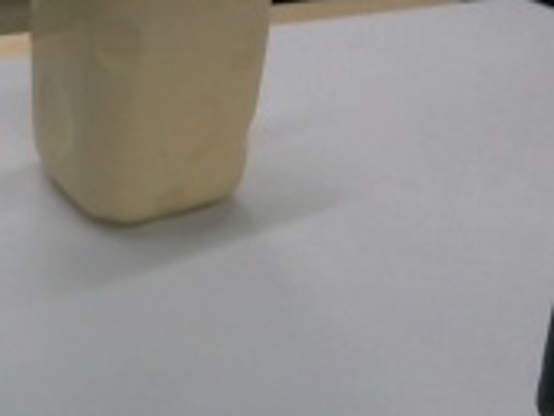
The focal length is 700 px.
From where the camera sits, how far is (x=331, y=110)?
0.439 meters

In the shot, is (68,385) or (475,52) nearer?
(68,385)

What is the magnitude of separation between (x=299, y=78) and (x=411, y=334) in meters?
0.249

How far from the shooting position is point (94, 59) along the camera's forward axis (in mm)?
249

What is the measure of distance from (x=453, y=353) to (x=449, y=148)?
17.7cm

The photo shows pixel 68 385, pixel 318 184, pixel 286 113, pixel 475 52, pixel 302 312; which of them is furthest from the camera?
pixel 475 52

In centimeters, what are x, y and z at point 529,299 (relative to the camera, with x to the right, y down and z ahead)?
(10.1, 3.8, 30.3)

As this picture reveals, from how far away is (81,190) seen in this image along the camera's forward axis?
11.18 inches

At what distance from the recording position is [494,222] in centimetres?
35.4

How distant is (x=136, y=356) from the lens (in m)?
0.231

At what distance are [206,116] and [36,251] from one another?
0.088 metres

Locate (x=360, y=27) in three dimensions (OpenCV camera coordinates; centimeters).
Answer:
(6.4, -14.6, 59.0)

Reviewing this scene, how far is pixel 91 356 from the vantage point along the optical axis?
0.745 ft

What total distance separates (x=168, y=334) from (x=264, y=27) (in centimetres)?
12.6

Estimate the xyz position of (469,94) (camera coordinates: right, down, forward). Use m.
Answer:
(0.124, -0.074, 0.493)

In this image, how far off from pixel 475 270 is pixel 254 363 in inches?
4.74

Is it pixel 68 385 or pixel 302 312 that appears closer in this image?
pixel 68 385

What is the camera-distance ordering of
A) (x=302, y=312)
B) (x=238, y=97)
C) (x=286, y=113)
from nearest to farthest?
(x=302, y=312) → (x=238, y=97) → (x=286, y=113)

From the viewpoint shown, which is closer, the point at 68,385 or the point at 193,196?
the point at 68,385

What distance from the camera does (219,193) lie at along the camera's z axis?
1.032 ft

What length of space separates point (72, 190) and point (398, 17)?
416 millimetres

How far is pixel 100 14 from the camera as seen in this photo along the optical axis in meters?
0.240

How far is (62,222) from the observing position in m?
0.291
